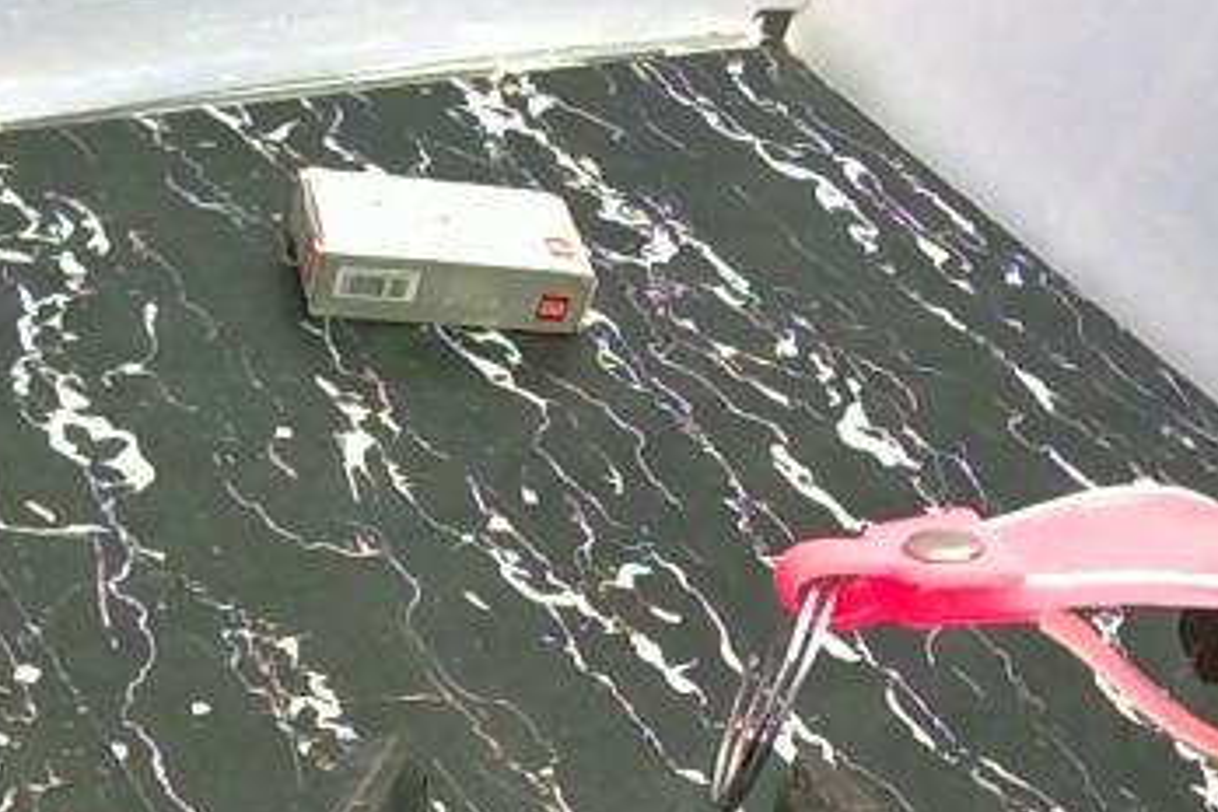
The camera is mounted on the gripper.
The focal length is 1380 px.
Q1. Give the true size of the white rectangular box along its longest axis.
A1. That's around 11.8 cm.

Q2. Which is closest to the camera between the pink strap and the white rectangular box?
A2. Pretty sure it's the pink strap.

